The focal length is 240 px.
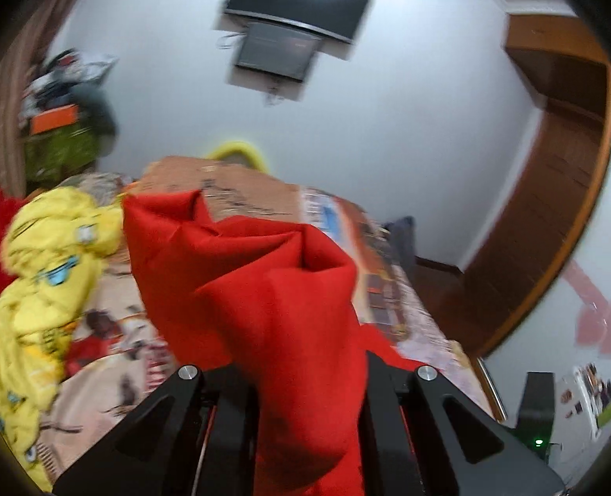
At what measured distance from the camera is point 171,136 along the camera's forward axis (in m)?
1.13

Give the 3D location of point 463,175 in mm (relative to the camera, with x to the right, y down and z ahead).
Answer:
(1179, -535, 1445)

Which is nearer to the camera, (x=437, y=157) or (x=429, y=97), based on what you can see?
(x=429, y=97)

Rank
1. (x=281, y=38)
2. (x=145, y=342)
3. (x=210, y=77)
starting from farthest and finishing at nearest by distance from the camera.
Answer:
1. (x=210, y=77)
2. (x=281, y=38)
3. (x=145, y=342)

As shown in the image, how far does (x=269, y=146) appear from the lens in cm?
125.8

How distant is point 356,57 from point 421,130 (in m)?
0.61

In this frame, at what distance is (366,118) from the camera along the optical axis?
1197 millimetres

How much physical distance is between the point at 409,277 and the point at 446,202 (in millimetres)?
661

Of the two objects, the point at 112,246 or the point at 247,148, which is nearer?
the point at 112,246

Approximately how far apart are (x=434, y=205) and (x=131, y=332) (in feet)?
6.04

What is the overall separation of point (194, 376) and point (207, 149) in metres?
1.41

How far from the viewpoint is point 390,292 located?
1.872ft

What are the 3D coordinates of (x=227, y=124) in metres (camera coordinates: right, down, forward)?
(-0.431, -0.681, 1.150)

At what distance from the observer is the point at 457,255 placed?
1.92 meters

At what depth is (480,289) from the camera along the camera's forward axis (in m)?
1.64

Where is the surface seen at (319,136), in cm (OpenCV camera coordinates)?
(7.7, -62.8, 125.0)

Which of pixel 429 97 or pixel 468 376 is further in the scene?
pixel 429 97

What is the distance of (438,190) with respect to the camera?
150.6 cm

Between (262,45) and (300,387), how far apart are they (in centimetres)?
132.2

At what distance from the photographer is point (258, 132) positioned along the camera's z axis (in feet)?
3.94

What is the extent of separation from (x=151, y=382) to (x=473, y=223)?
2268 mm

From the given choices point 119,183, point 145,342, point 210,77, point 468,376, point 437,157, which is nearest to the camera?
point 145,342

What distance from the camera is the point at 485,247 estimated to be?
5.552ft
